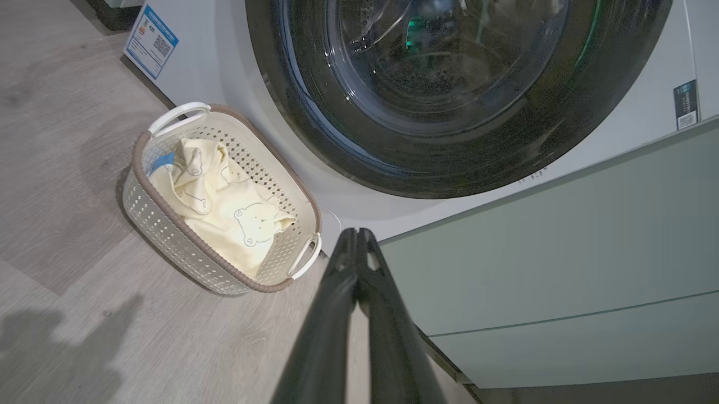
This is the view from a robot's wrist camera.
Along the camera's viewing axis, pixel 569,301 is 601 mm out.
Seen from the camera, pixel 84,198 lies at a depth of 385 mm.
Between pixel 277,102 and pixel 561,72, the more distant from the lens is pixel 277,102.
